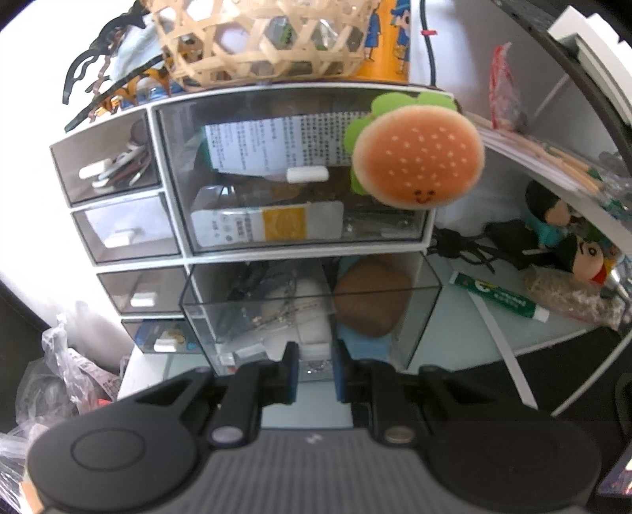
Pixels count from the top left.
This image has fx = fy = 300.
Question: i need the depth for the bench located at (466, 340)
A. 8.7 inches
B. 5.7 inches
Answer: A.

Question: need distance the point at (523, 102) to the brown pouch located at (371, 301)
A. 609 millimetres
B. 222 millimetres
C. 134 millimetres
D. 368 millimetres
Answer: B.

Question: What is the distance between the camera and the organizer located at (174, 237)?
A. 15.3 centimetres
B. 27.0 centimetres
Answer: A.

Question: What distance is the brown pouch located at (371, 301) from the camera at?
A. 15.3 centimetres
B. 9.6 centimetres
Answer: A.

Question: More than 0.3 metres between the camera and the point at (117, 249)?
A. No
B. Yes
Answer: A.

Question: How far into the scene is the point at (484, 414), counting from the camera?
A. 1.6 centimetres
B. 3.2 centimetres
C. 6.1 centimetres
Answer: C.

